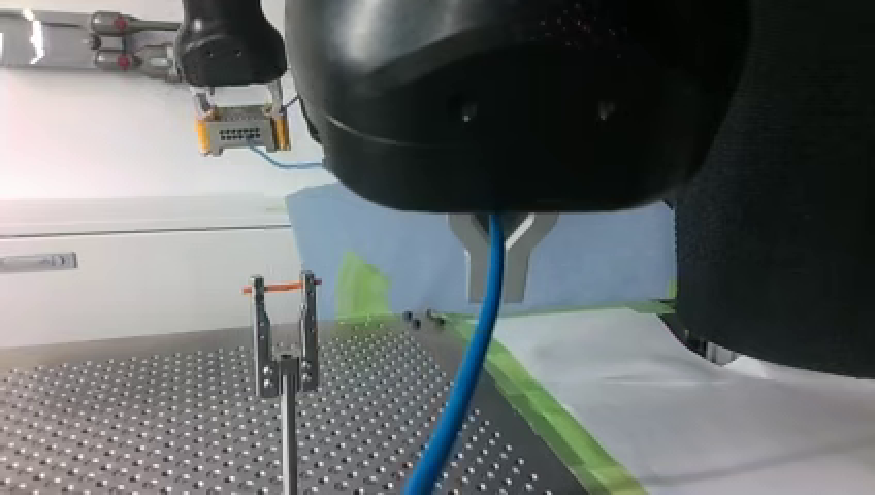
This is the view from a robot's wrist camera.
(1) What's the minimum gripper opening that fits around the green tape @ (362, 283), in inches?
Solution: 2.5
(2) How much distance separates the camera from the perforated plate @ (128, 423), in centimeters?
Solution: 49.7
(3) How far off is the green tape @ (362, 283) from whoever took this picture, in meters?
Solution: 0.767
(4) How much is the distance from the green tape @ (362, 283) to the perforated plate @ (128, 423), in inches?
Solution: 12.8
